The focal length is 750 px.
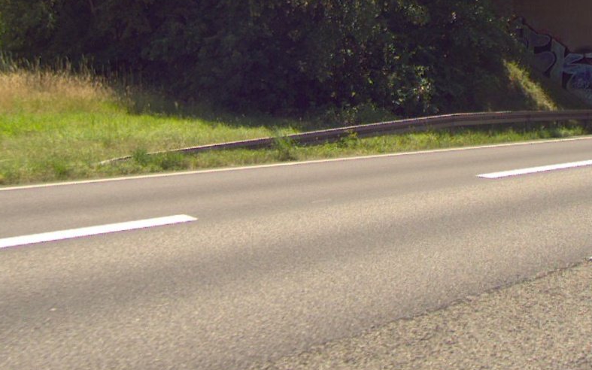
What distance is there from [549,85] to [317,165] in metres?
20.2

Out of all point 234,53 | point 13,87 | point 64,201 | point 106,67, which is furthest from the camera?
point 106,67

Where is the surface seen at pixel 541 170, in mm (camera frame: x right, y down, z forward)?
(4193, -269, 13099)

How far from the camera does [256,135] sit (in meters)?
18.2

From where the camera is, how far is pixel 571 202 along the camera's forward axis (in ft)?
31.7

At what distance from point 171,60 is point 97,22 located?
3.44 metres

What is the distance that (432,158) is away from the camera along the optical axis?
1465 cm

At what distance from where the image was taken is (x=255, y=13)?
23560 mm

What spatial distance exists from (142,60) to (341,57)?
307 inches

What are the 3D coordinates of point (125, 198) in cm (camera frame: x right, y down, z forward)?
(-215, 16, 938)

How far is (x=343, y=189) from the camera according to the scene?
10.4m

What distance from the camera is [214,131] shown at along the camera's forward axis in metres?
18.0

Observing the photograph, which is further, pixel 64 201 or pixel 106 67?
pixel 106 67

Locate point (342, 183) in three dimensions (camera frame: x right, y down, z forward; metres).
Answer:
(0.68, -0.04, 11.11)

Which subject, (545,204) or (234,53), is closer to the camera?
(545,204)

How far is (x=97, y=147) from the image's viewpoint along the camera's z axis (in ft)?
43.2

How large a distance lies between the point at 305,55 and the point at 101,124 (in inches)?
354

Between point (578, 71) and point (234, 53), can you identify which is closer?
point (234, 53)

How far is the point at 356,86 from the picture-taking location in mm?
25453

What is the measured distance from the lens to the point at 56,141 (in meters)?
15.4

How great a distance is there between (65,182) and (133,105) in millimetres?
11274

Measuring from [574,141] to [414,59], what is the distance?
8.32 m

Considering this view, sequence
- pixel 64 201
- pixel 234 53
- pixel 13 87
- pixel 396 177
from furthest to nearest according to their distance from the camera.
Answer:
1. pixel 234 53
2. pixel 13 87
3. pixel 396 177
4. pixel 64 201
